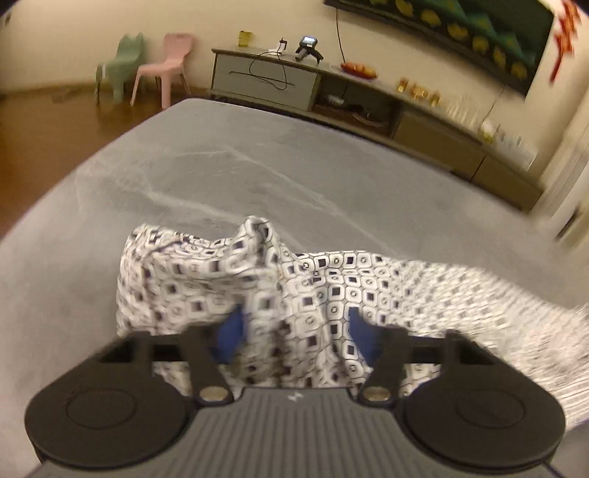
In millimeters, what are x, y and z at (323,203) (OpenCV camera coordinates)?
(35, -67, 364)

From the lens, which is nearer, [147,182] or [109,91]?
[147,182]

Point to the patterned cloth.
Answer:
[331,279]

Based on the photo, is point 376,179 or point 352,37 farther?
point 352,37

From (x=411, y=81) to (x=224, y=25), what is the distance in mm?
1360

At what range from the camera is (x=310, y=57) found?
1.470 metres

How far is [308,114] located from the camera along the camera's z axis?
1.456 m

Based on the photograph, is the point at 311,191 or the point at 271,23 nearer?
the point at 311,191

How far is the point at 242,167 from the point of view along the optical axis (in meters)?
0.379

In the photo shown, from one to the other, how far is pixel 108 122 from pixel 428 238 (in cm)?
190.2

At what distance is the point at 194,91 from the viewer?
1741mm

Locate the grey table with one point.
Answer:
(258, 173)

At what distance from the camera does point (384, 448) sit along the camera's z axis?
0.155ft

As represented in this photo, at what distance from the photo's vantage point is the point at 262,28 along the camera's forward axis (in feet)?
4.620

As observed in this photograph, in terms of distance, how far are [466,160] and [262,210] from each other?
164.3 cm

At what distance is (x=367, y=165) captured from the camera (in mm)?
480

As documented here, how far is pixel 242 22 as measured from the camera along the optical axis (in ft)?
4.544

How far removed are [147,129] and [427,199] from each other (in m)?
0.515

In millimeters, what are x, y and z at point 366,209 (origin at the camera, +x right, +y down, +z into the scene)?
(99, -63, 382)
